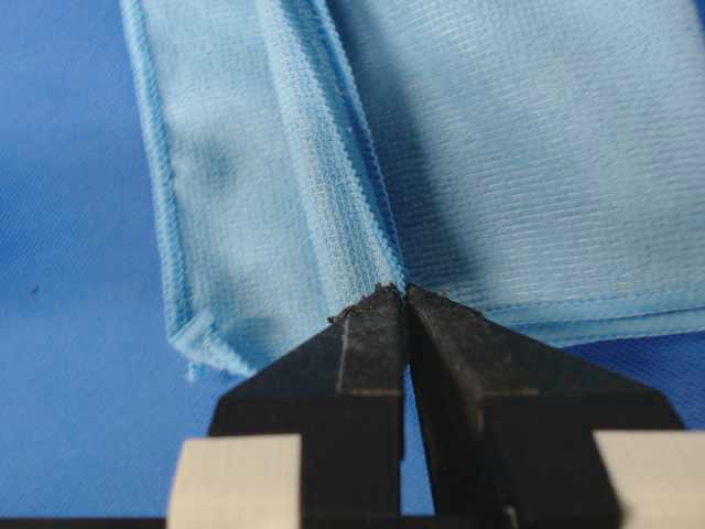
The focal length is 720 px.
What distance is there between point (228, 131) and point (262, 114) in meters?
0.011

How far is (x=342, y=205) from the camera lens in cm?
17.6

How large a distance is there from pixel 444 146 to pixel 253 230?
5.5 cm

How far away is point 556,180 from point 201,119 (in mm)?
96

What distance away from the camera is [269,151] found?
193mm

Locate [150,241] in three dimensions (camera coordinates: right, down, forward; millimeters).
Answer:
(-59, -10, 213)

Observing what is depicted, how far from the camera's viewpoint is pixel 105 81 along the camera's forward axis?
0.215 m

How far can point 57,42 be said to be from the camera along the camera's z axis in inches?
8.59

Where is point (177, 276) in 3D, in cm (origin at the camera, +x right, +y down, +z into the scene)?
(-4.6, 0.0, 19.3)

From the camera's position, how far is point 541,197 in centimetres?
17.2

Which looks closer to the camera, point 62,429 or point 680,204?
point 680,204

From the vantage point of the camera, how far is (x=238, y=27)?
198 mm

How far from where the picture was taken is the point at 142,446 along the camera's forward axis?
0.213 metres

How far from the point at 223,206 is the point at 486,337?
0.101 m

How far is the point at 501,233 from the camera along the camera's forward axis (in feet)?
0.601

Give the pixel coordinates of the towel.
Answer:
(353, 219)
